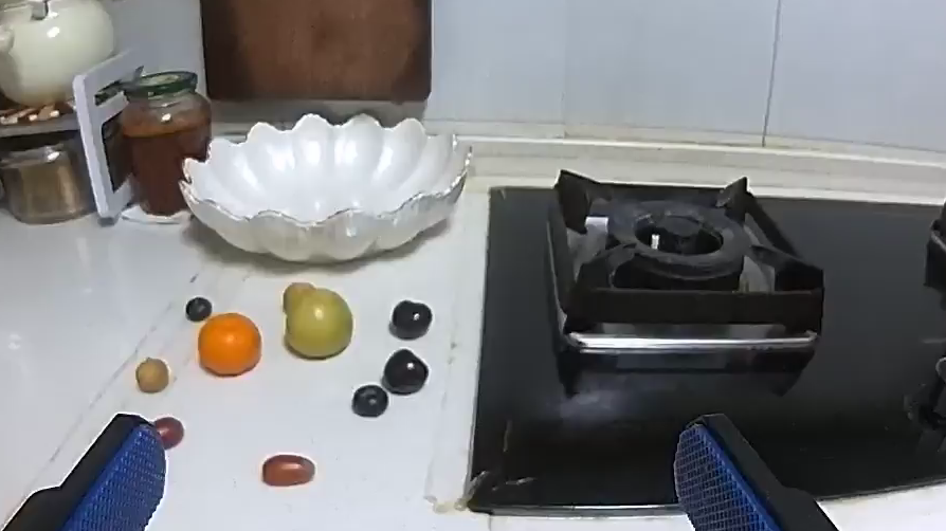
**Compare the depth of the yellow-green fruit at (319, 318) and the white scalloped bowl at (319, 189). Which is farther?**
The white scalloped bowl.

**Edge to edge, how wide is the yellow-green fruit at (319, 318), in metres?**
0.046 metres.

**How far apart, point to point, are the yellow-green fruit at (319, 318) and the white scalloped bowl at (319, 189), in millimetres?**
294 millimetres.

